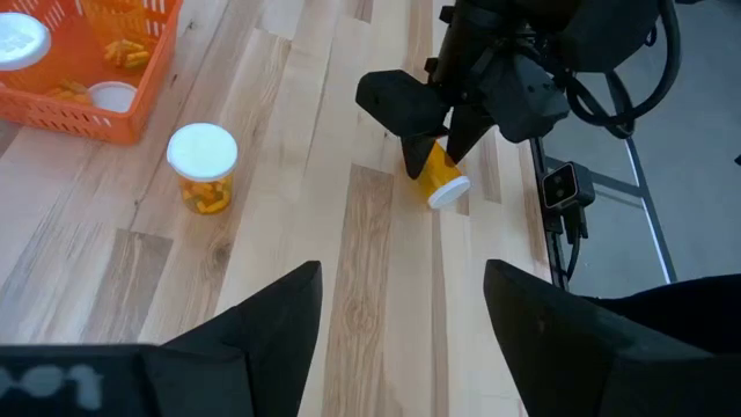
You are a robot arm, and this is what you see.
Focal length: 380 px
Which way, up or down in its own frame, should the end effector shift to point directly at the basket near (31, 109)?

up

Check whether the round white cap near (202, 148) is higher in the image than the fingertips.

yes

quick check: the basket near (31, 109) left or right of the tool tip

left

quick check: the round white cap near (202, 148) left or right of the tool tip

left

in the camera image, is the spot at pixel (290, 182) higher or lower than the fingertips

higher

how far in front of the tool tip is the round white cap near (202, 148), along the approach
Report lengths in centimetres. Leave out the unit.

16.1

